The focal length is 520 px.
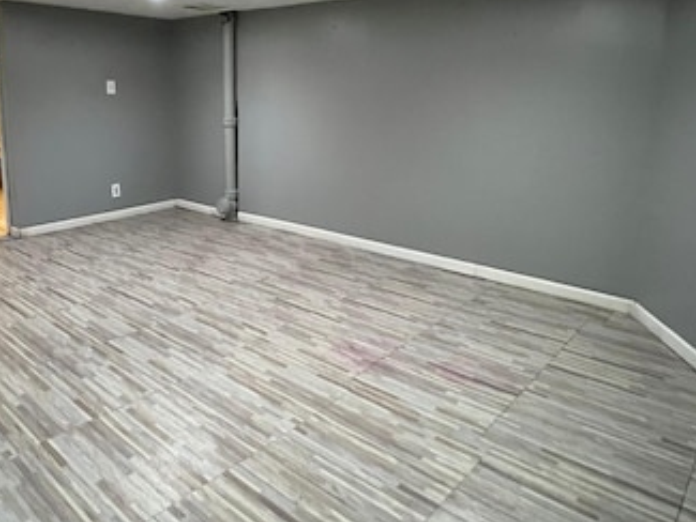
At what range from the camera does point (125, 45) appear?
17.0 ft

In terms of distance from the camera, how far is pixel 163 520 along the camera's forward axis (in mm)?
1837

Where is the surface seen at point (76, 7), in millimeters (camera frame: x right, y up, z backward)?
(-2731, 2543, -4557)

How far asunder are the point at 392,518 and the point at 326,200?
3452mm

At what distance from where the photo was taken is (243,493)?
6.57 feet

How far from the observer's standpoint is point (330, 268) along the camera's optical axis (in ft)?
14.6

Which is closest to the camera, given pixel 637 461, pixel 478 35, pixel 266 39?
pixel 637 461

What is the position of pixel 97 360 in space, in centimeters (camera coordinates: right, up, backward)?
(-137, -53, -274)

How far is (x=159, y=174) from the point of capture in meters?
5.96

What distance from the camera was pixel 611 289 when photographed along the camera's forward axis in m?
3.91

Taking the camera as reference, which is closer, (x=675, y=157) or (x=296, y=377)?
(x=296, y=377)

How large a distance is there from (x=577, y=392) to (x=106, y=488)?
221 cm

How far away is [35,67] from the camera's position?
4432 mm

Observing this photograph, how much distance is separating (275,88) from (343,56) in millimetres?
868

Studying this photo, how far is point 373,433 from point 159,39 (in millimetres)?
5071

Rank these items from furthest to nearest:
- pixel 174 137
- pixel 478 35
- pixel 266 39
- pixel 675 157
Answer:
pixel 174 137 > pixel 266 39 > pixel 478 35 > pixel 675 157

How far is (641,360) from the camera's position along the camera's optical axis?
329 cm

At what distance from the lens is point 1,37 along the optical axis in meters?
4.15

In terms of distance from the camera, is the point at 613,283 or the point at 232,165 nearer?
the point at 613,283

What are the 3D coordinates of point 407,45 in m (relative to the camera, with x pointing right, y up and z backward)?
(0.46, 1.80, -4.26)

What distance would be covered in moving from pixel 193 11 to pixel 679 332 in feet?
15.8

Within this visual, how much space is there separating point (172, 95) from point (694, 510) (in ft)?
18.6

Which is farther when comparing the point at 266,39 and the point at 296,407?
the point at 266,39
